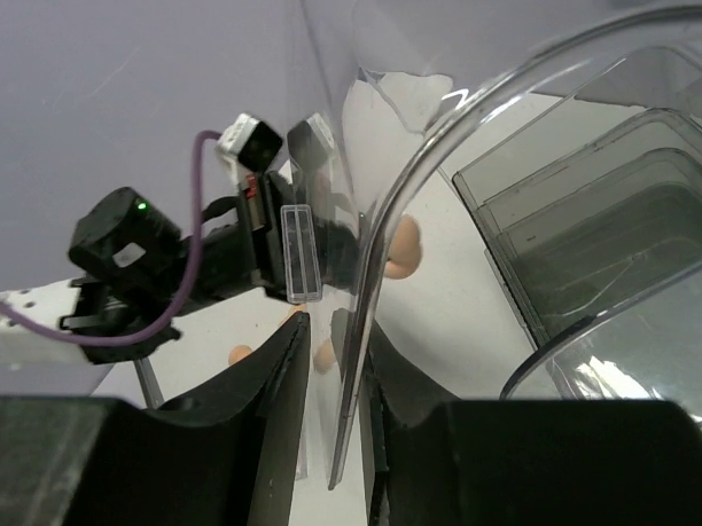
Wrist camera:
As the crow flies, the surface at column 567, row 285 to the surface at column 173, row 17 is 72 centimetres.
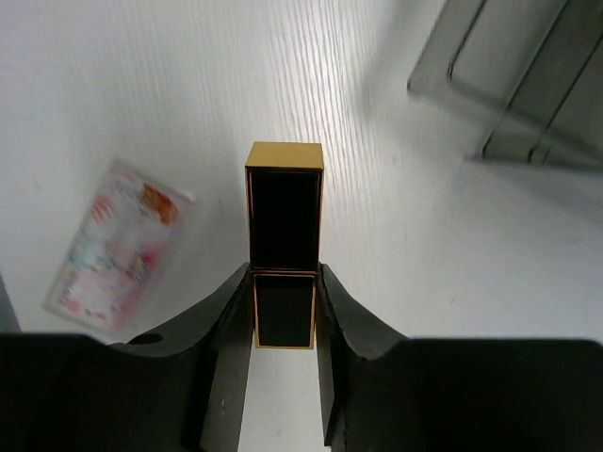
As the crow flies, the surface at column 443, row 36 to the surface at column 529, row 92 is 7 centimetres.
